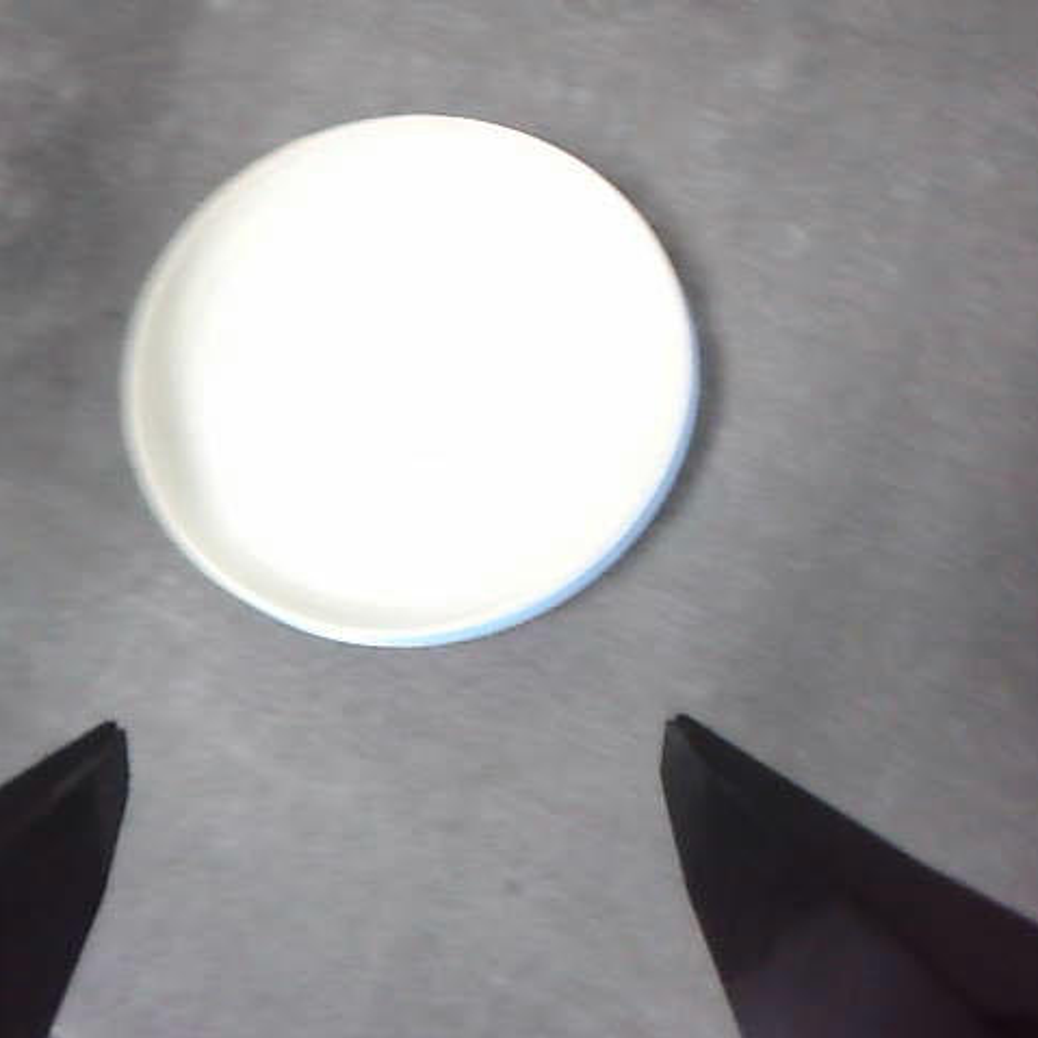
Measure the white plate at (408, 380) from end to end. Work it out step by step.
Physical span ≈ 21.2 cm
Opposite edges: (138, 471), (679, 291)
Apparent span = √((679 − 138)² + (471 − 291)²) = 570 px
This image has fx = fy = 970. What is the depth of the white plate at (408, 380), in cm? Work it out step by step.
Depth = focal length × physical span ÷ apparent span = 970 × 21.2 ÷ 570 = 36.1 cm
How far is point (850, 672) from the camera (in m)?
0.33
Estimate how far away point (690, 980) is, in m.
0.31
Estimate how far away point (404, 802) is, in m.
0.34
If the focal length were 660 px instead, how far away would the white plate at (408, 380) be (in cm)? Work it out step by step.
Depth = focal length × physical span ÷ apparent span = 660 × 21.2 ÷ 570 = 24.5 cm
